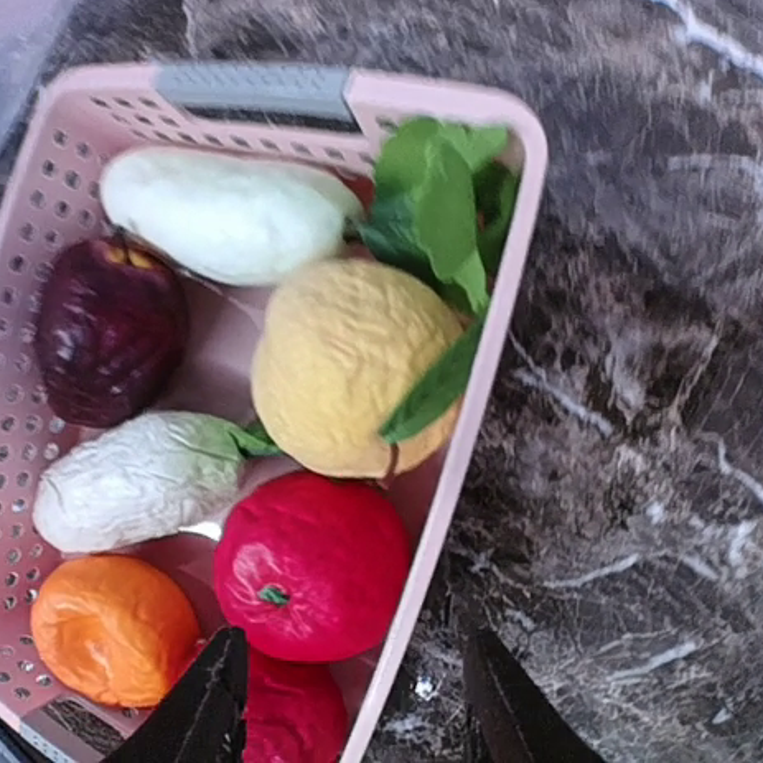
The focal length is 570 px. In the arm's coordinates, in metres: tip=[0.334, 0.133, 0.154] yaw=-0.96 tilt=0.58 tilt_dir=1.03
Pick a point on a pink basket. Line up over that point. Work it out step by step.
Pink basket: at (99, 111)
Spot straight below the gripper: (411, 572)
Offset right in the image ≈ -0.139 m
Offset up in the image ≈ 0.178 m
Image right, in the arm's axes = (cos(yaw), sin(yaw)) = (cos(-0.96), sin(-0.96)) = (0.574, -0.819)
Image up, in the arm's axes = (-sin(yaw), cos(yaw)) = (0.819, 0.574)
Move = offset right · image right + offset up · image up = -0.139 · (0.574, -0.819) + 0.178 · (0.819, 0.574) = (0.066, 0.216) m
New position = tip + move = (0.334, 0.133) + (0.066, 0.216) = (0.400, 0.349) m
Distance to move = √(0.066² + 0.216²) = 0.226 m
Lined up to begin with (within 0.02 m)? 0.226 ≥ 0.02, so no
